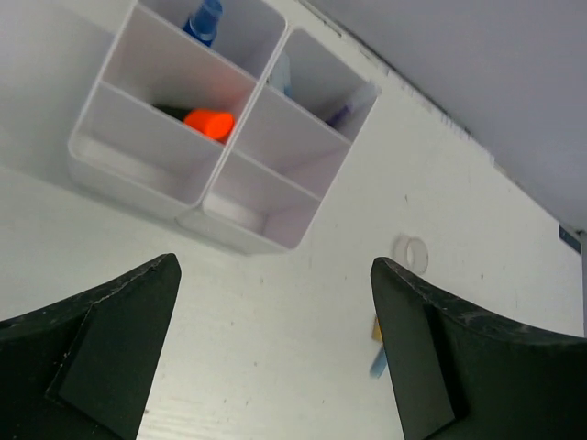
Tell me if the point at (141, 156) is beyond 20 centimeters from the camera. Return a boolean.
true
I'd like the distance from the camera to the point at (141, 140).
It's 29.0 centimeters away.
what depth is the point at (97, 393) at
It's about 8.9 centimeters away.
Could you tell me how far apart the point at (320, 301) and the point at (97, 393) really are?
33.1 centimeters or so.
Tell me whether the point at (514, 113) is closer to the camera than the point at (320, 301). Return a boolean.
false
Now determine: the point at (494, 396) or the point at (518, 151), which is farther from the camera?
I think the point at (518, 151).
Estimate, in the real 3D scene, the distance from the point at (518, 151) to the point at (494, 396).
Best guess: 75.0 centimeters.
